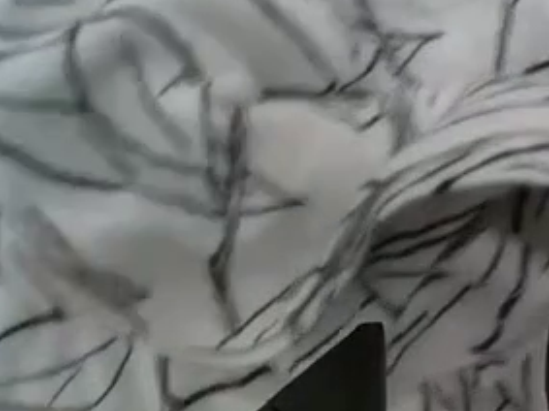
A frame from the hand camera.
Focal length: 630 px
**Question:** So how far away from us is the surface at [400, 90] in this picture? Answer in millimetres. Roughly is fine. Spell it out.
**Answer:** one hundred fifty millimetres

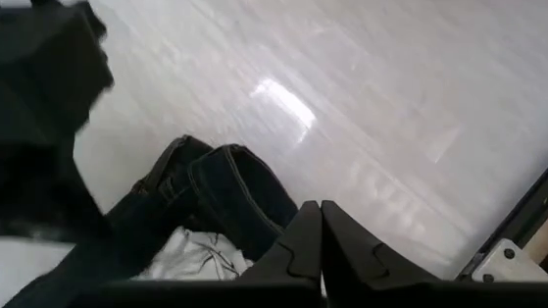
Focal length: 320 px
**Question:** So how far away from us is the surface at [474, 85] in this picture? Answer in millimetres. Roughly is fine. Spell it out.
**Answer:** two hundred ninety-nine millimetres

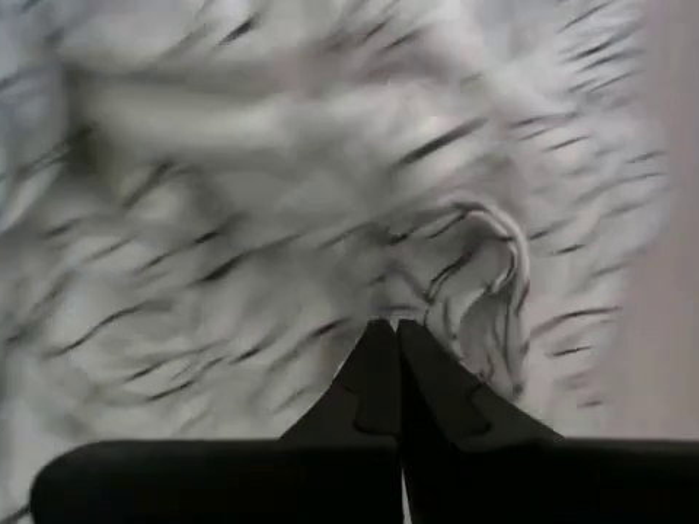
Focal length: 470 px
**Question:** So how far away from us is the surface at [624, 354] in this picture? Answer in millimetres. Roughly is fine. Spell it out.
**Answer:** one hundred fifty-seven millimetres

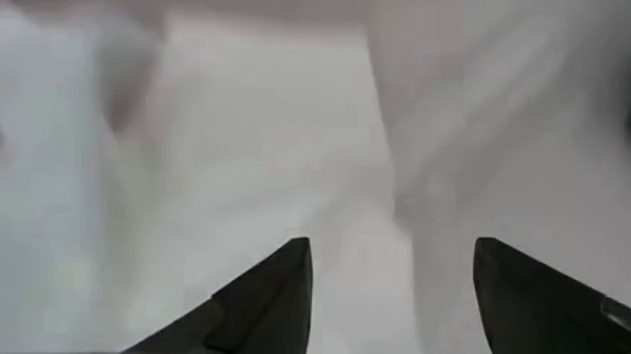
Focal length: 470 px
**Question:** So how far away from us is the surface at [48, 350] in this picture? Answer in millimetres. Roughly is fine. Spell it out.
**Answer:** two hundred twelve millimetres

